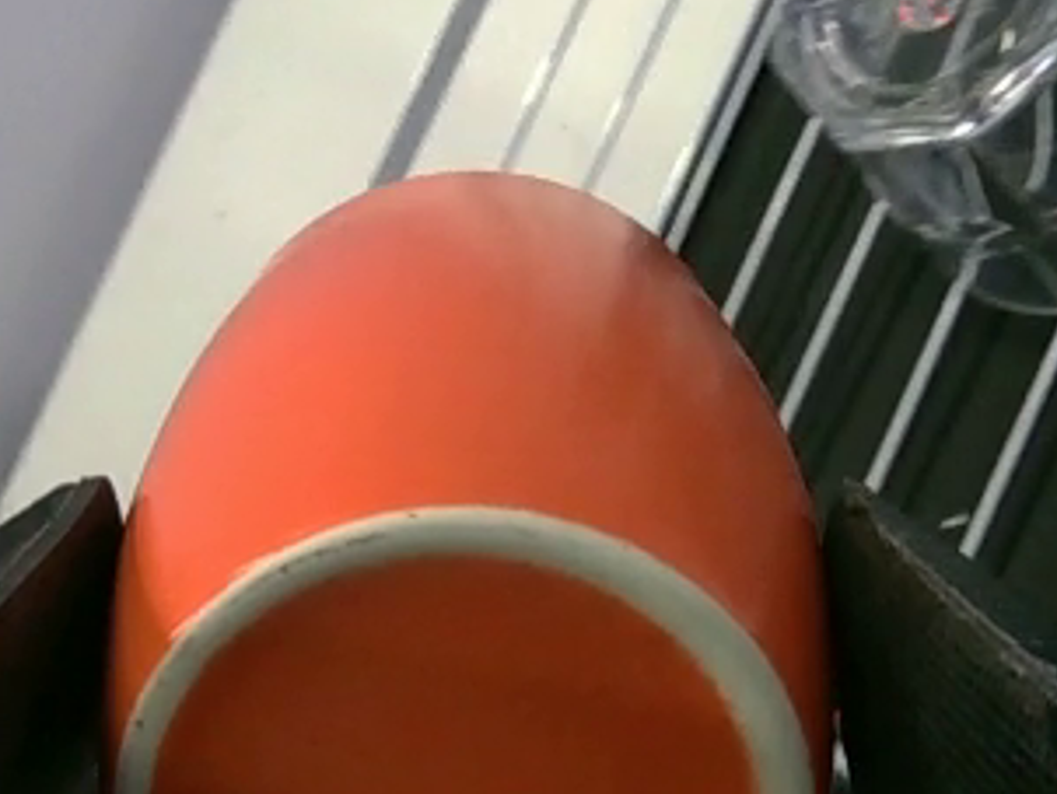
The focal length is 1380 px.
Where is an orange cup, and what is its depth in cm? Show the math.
Position in the image: (470, 620)
Endpoints: (113, 652), (824, 652)
Apparent span = 824 - 113 = 711 px
Real span: about 5.9 cm
Depth = focal length * real span / apparent span = 1380 * 5.9 / 711 = 11.5 cm
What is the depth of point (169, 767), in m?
0.11
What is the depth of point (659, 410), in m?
0.12
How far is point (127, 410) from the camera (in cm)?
69.2
